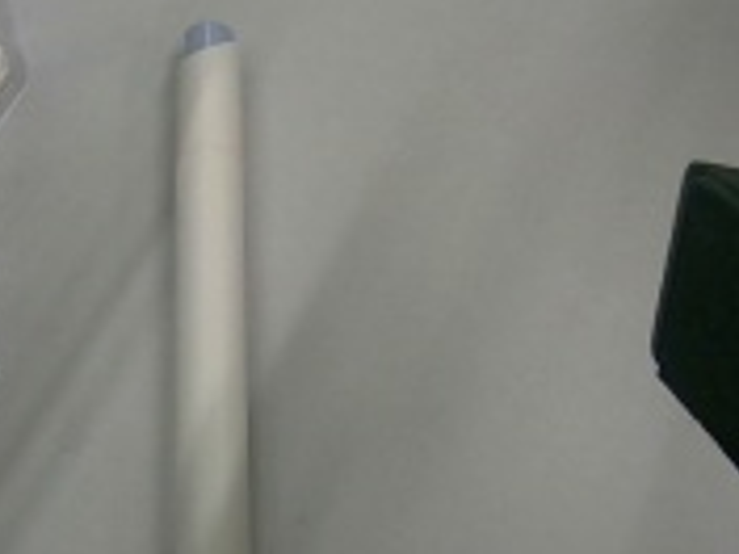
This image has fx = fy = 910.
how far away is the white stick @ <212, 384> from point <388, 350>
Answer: Roughly 3.7 centimetres in a straight line.
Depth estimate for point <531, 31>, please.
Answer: Depth: 20.8 centimetres.
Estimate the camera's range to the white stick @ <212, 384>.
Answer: The depth is 15.7 centimetres.
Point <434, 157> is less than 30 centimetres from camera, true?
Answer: Yes.
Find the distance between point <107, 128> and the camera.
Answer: Depth: 18.0 centimetres.
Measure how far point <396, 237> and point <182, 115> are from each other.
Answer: Straight line: 4.9 centimetres.
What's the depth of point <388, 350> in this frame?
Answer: It's about 17.7 centimetres away.
